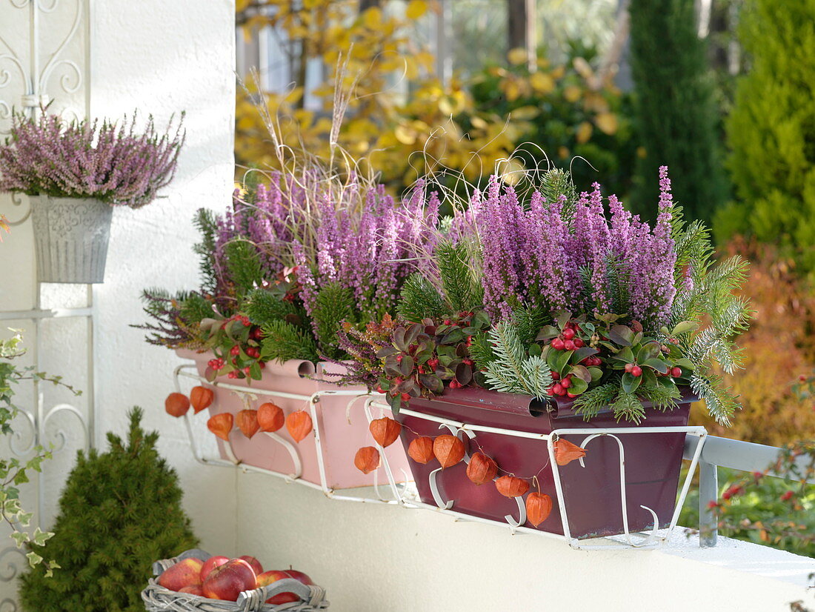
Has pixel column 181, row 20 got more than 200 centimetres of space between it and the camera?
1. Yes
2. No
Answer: 1. Yes
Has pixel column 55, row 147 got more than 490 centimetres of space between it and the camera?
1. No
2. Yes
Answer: 1. No
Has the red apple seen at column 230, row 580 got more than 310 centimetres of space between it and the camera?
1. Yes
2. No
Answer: 2. No
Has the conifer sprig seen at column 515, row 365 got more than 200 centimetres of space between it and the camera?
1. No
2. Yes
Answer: 1. No
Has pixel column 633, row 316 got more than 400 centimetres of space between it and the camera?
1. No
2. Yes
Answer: 1. No
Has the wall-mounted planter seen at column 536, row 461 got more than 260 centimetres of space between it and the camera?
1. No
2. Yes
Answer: 1. No
